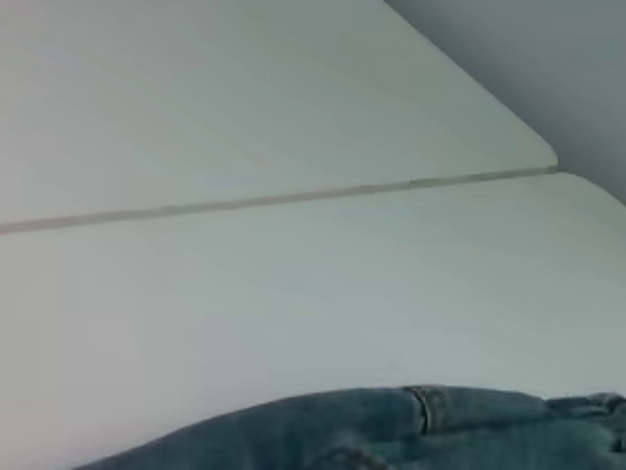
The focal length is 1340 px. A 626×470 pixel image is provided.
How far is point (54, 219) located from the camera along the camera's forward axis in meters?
0.474

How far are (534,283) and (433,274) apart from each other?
0.069 m

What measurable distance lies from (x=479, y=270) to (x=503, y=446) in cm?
24.0

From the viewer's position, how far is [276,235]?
54.4 centimetres

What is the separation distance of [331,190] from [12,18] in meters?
0.157

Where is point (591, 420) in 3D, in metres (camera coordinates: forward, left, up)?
(0.391, -0.081, -0.054)

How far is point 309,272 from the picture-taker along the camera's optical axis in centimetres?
53.3

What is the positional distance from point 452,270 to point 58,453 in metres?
0.260

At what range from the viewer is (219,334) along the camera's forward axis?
466 mm

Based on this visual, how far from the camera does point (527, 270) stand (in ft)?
2.100

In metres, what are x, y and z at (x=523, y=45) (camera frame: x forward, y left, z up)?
(0.842, -0.134, 0.121)

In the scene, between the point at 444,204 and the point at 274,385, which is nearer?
the point at 274,385

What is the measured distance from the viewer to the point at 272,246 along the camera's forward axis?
534 millimetres

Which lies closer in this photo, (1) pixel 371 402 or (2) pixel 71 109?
(1) pixel 371 402

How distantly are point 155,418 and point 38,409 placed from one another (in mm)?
38

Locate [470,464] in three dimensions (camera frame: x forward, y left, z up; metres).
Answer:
(0.373, -0.043, -0.063)

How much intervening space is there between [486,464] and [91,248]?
0.549 ft

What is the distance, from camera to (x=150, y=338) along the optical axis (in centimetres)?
44.5

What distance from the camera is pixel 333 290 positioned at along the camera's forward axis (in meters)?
0.531

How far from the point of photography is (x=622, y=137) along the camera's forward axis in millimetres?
811

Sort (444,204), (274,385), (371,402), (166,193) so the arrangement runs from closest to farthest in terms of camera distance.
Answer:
(371,402), (274,385), (166,193), (444,204)

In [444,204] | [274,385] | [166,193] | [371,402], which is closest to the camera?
[371,402]

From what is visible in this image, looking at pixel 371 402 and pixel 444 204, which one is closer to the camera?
pixel 371 402
